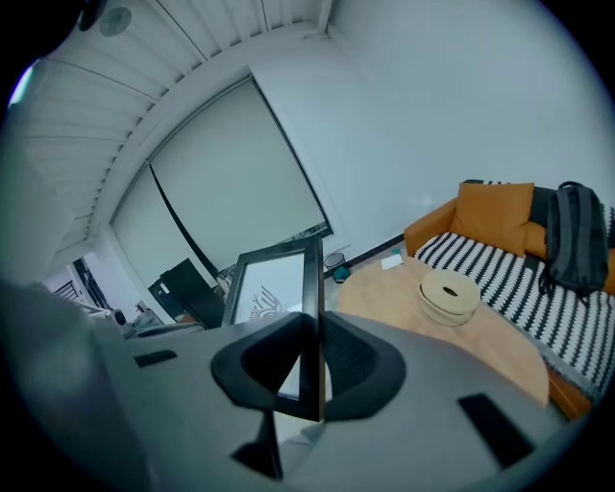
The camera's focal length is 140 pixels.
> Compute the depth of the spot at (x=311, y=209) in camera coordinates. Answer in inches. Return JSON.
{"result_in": 62.5}
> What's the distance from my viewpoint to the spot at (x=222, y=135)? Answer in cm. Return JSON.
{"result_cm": 129.9}
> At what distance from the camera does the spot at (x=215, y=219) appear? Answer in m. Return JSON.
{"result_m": 1.616}
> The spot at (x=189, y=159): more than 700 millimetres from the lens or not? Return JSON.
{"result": true}
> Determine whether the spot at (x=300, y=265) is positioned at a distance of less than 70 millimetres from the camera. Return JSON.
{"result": false}
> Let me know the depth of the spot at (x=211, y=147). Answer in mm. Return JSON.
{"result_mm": 1338}
